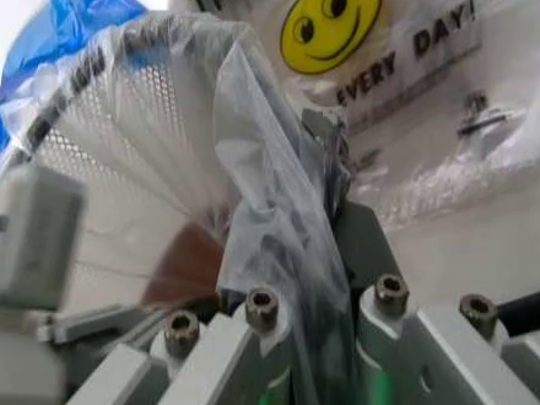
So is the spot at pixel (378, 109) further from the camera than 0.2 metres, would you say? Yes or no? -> Yes
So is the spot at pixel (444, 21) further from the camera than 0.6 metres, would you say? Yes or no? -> No
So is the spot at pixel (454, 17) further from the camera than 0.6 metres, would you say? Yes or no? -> No
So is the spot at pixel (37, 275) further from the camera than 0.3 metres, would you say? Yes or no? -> No
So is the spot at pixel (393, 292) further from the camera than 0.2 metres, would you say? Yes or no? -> No
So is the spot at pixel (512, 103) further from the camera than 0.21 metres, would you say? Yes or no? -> Yes
